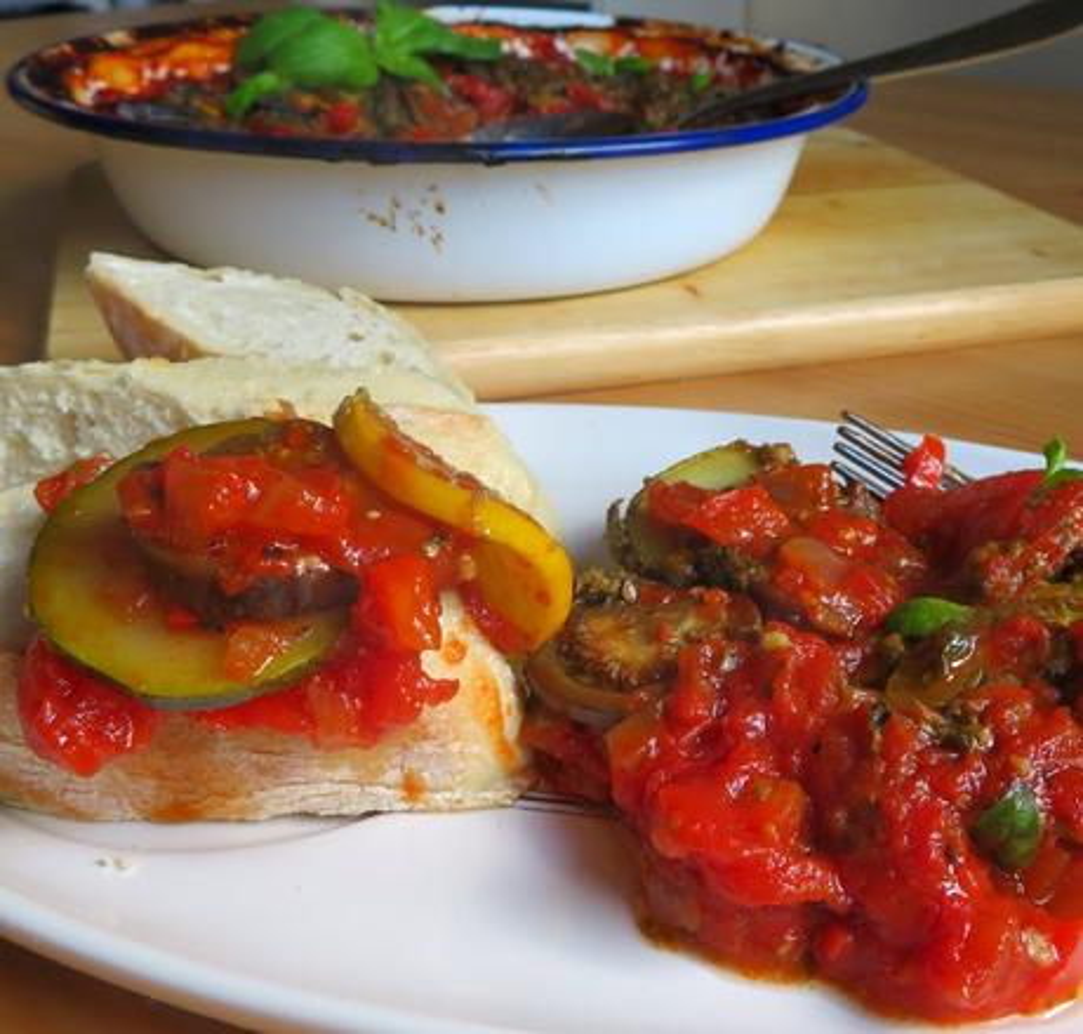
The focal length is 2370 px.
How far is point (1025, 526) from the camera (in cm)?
52.2
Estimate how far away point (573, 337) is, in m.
0.722
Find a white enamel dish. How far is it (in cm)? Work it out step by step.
Location: (453, 191)
Endpoints: (15, 93), (785, 191)
Apparent size = √((785 − 15)² + (191 − 93)²) = 776 px
True size ≈ 23.8 cm
Distance = focal length × true size ÷ apparent size = 2370 × 23.8 ÷ 776 = 72.7 cm
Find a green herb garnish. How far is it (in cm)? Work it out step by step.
Location: (926, 615)
Endpoints: (884, 622), (971, 608)
Apparent size = √((971 − 884)² + (622 − 608)²) = 88 px
True size ≈ 1.8 cm
Distance = focal length × true size ÷ apparent size = 2370 × 1.8 ÷ 88 = 48.5 cm
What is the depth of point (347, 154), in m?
0.687
